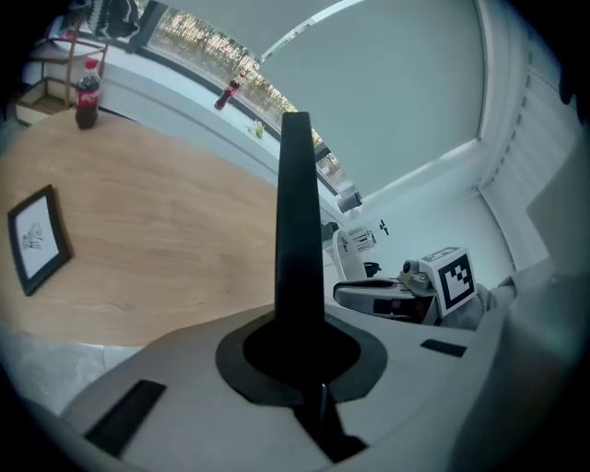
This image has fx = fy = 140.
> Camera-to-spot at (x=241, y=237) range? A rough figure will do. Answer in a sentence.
Relative to the camera, the spot at (x=241, y=237) sits at a depth of 0.4 m.
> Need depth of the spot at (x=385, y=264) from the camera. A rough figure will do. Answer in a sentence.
The camera is separated from the spot at (x=385, y=264) by 2.4 m.
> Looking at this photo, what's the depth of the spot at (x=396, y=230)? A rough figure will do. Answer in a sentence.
The depth of the spot at (x=396, y=230) is 2.4 m.
